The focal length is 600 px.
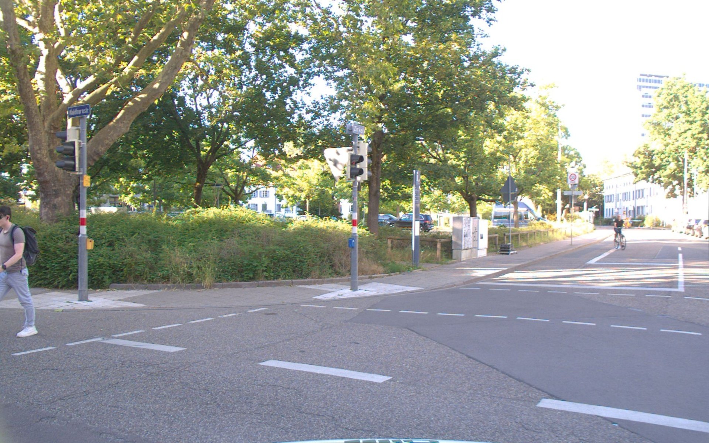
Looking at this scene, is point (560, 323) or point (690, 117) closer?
point (560, 323)

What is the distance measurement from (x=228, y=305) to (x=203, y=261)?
2.33 metres

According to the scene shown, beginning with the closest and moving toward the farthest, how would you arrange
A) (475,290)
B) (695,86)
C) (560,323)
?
(560,323)
(475,290)
(695,86)

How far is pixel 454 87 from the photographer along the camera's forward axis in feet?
70.6

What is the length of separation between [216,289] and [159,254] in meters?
2.09

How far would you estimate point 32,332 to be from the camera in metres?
8.07

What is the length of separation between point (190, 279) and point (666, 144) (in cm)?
7883

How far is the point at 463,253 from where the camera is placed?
2075 centimetres

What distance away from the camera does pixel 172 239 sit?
47.3 feet

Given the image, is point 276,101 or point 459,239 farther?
point 276,101

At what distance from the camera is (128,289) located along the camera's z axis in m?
12.5

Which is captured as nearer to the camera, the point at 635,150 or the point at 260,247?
the point at 260,247

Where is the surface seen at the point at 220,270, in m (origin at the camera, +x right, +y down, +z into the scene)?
(-3.08, 1.10, 13.15)

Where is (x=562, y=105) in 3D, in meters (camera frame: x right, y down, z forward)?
(13.07, -6.95, 38.55)

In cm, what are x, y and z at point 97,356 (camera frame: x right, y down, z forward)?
(-300, 151, 681)

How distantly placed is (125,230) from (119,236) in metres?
0.27

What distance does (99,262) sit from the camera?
12.6 meters

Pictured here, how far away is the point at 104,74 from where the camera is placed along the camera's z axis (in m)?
11.7

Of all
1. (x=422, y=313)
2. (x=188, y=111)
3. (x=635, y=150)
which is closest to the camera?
(x=422, y=313)

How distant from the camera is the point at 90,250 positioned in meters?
13.0

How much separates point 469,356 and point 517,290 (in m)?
6.93

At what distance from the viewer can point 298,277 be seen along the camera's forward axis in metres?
13.8

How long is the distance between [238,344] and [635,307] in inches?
276
